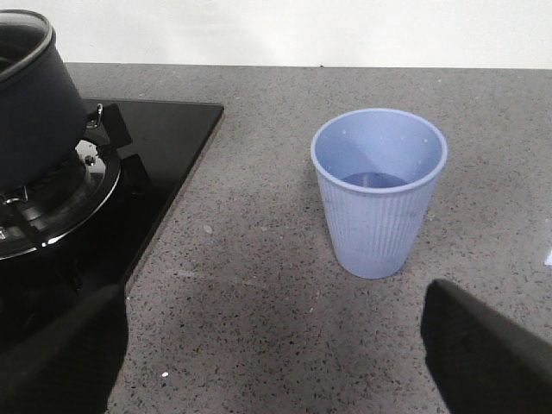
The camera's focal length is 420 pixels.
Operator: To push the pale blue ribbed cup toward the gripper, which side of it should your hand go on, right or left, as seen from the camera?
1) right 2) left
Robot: 1) right
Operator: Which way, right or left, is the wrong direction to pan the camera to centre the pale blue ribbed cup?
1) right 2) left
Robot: 2) left
